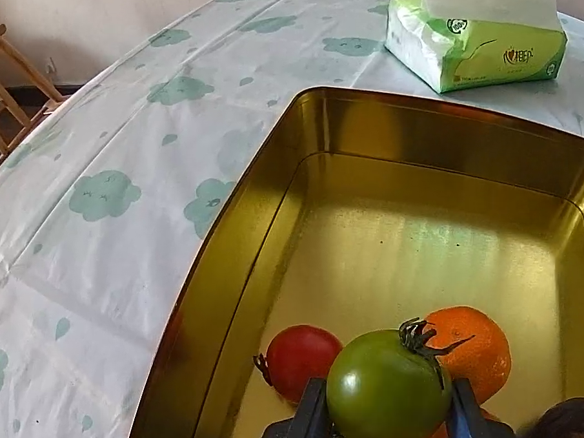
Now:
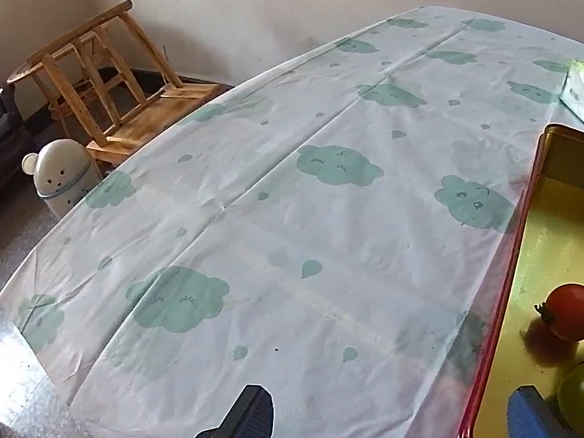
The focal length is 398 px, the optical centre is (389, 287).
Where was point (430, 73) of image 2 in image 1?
[235, 50]
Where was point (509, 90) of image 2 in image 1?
[322, 49]
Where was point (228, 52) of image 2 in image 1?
[109, 53]
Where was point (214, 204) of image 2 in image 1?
[2, 267]
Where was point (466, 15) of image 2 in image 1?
out of view
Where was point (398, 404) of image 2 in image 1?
out of view
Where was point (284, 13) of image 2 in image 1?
[153, 3]
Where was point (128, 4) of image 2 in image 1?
[2, 28]
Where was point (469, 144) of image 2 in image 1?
[244, 131]
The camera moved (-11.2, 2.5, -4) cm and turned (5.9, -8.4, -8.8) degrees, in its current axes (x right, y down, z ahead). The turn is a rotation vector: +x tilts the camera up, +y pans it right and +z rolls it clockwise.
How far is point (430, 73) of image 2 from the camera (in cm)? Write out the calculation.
In image 1: (235, 50)
Lens distortion: too large to triangulate
Depth ≈ 39.0 cm
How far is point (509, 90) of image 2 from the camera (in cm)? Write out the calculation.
In image 1: (322, 49)
Lens distortion: too large to triangulate
Depth ≈ 37.8 cm
